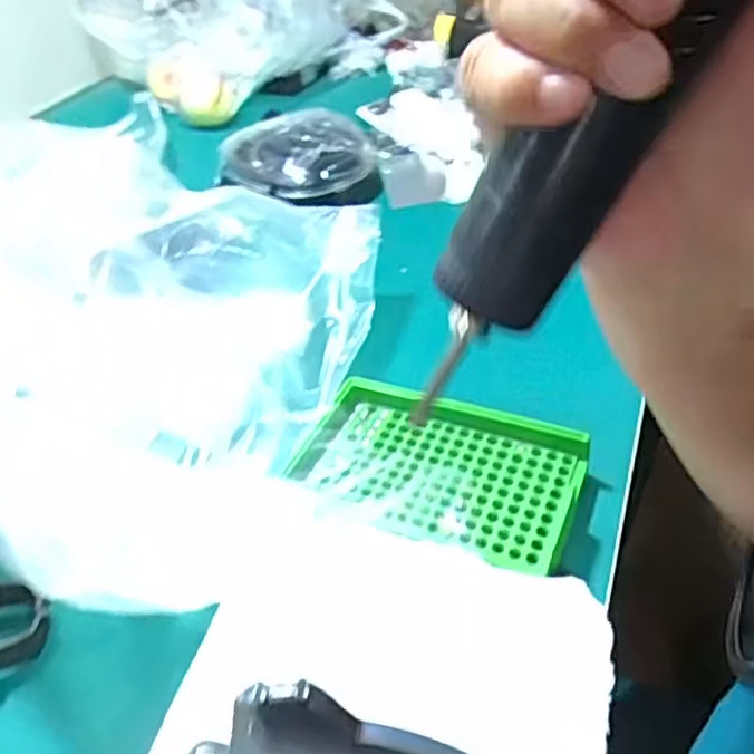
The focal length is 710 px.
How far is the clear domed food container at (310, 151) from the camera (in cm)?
63.5
